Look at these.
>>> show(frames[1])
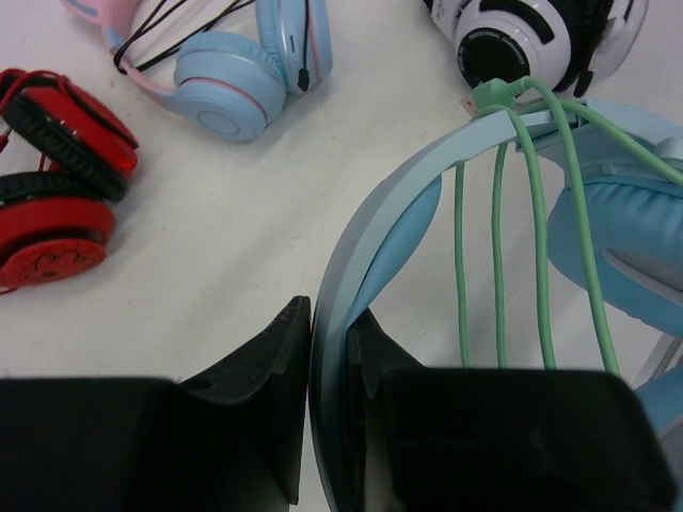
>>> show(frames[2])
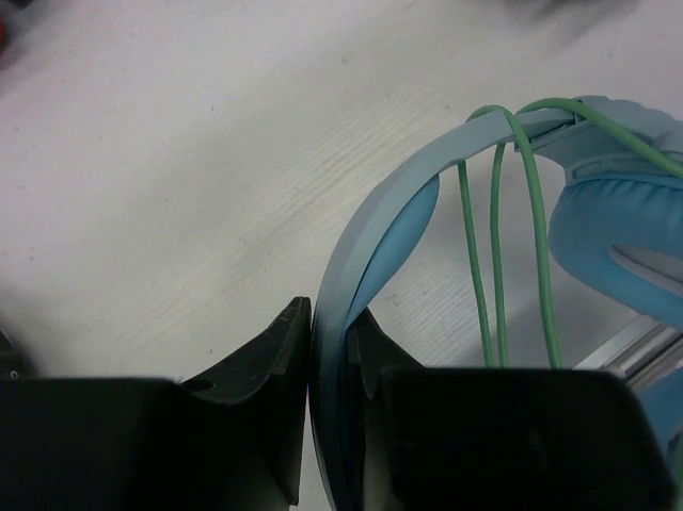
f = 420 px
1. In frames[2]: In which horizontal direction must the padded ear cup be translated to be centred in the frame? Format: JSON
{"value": "left"}
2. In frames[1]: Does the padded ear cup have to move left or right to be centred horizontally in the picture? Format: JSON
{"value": "right"}
